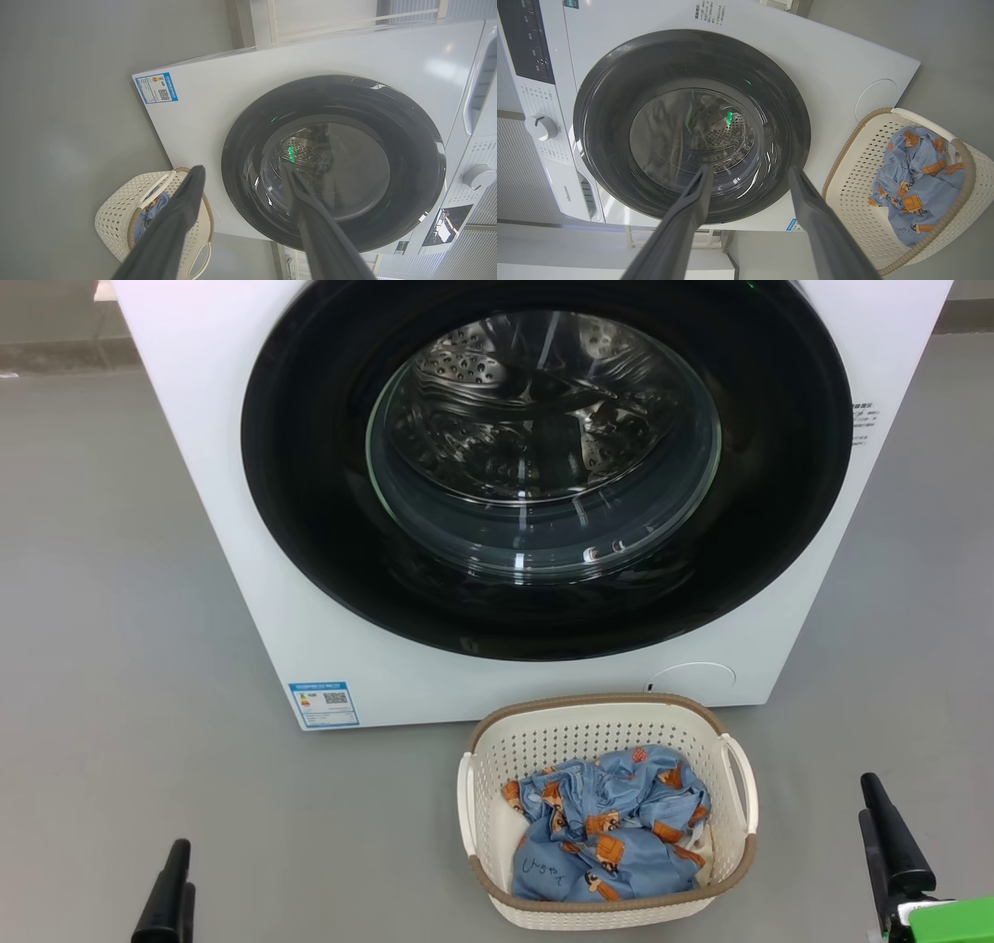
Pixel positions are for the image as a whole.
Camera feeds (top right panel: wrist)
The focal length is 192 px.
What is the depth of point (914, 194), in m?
0.32
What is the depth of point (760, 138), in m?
0.42
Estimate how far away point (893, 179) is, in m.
0.37
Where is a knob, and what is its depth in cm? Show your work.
Pixel: (541, 126)
Edge pixels: (536, 113), (545, 140)
Apparent size = sqrt((545 - 536)^2 + (140 - 113)^2) = 28 px
Physical size: about 5.3 cm
Distance = focal length * physical size / apparent size = 192 * 5.3 / 28 = 36.3 cm
